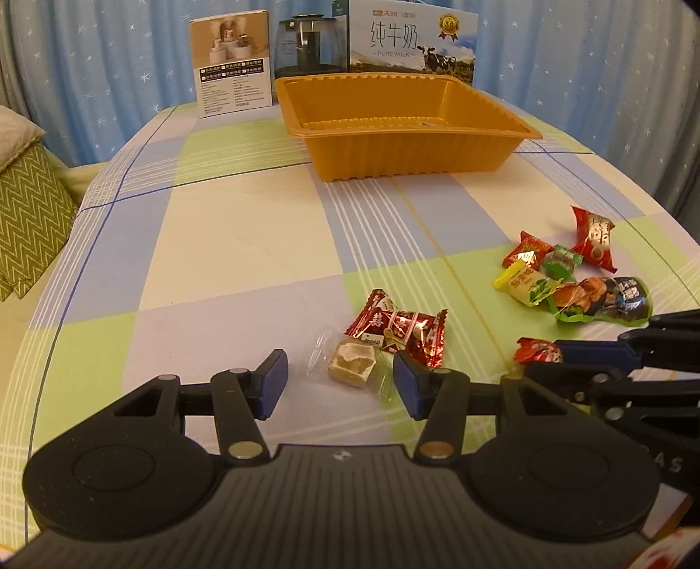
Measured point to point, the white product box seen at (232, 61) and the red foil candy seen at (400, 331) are 52.4 centimetres apart.
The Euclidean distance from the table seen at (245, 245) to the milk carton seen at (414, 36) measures 53.2 centimetres.
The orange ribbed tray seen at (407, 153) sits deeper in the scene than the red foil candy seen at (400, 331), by 12.1 centimetres.
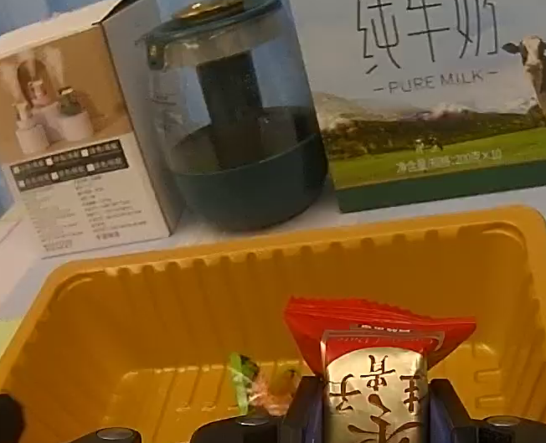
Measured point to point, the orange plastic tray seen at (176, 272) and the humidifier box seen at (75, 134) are 20.3 centimetres apart.
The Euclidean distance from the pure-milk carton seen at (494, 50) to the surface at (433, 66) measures 4.2 centimetres.
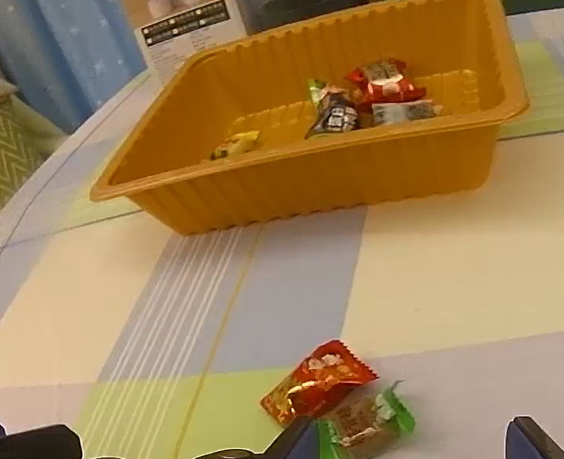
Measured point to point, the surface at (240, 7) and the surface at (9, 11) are 103.1 centimetres apart.
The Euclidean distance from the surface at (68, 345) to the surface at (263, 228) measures 15.2 centimetres.
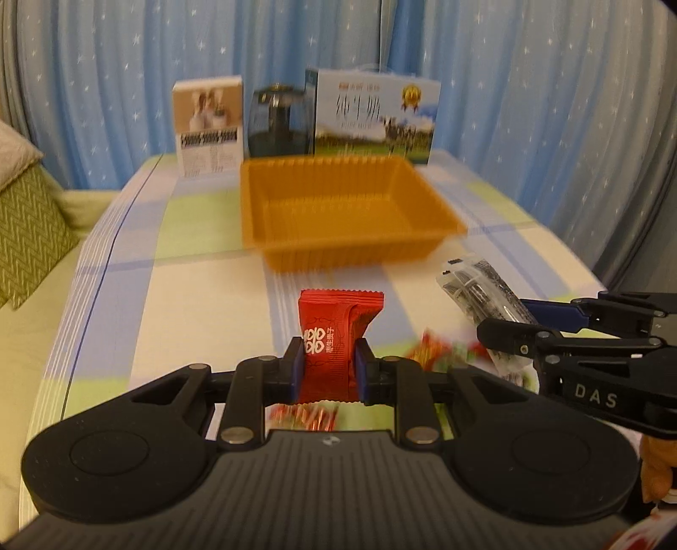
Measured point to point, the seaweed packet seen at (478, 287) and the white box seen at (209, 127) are 54.2 centimetres apart.
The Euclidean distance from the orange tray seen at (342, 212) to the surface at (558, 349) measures 40.0 centimetres.
